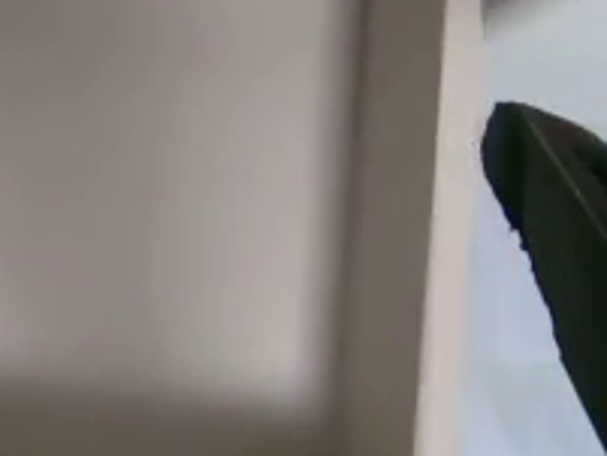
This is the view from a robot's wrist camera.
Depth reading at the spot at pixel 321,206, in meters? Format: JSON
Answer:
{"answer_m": 0.653}
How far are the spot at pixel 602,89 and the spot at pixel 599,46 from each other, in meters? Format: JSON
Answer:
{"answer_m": 0.127}
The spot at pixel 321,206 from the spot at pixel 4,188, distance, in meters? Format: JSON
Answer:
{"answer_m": 0.202}
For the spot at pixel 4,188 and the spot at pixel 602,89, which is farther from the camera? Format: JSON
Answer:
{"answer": "spot at pixel 602,89"}
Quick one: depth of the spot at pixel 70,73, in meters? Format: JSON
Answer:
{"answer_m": 0.612}
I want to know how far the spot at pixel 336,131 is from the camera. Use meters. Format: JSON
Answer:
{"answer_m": 0.653}
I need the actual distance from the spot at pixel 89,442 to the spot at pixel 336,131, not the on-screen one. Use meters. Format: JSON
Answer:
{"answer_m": 0.253}
